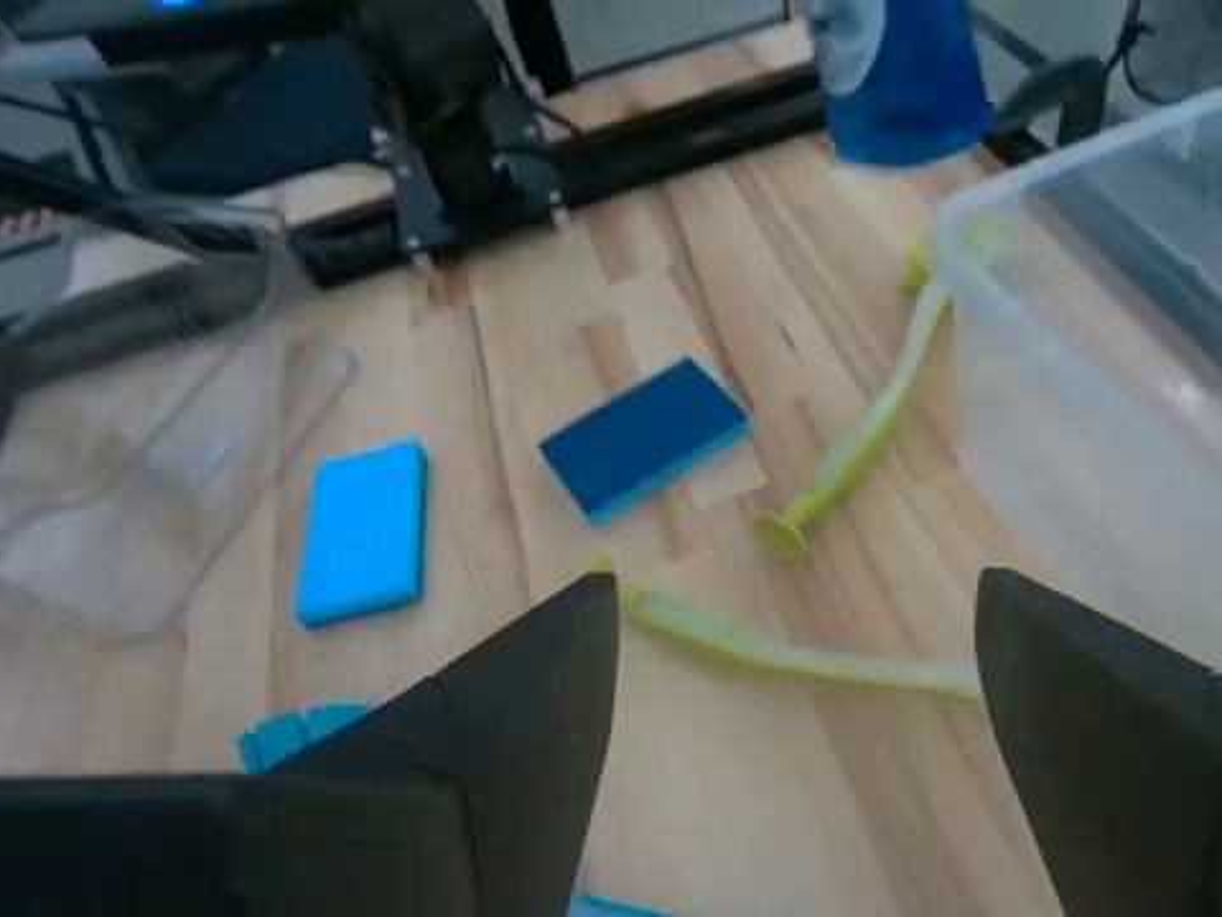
**Question:** Is the bottle or the dark blue rectangular sponge seen at (673, 419) the nearer one? Tell me briefly.
**Answer:** The bottle, I think.

**Question:** How far does the dark blue rectangular sponge seen at (673, 419) extend at its longest? Answer in cm. Tell me briefly.
**Answer:** About 10 centimetres, I think.

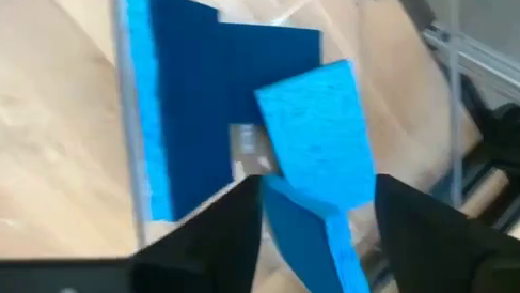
**Question:** How far does the blue sponge seen at (310, 104) extend at its longest? Answer in cm. Tell me briefly.
**Answer:** About 8 centimetres, I think.

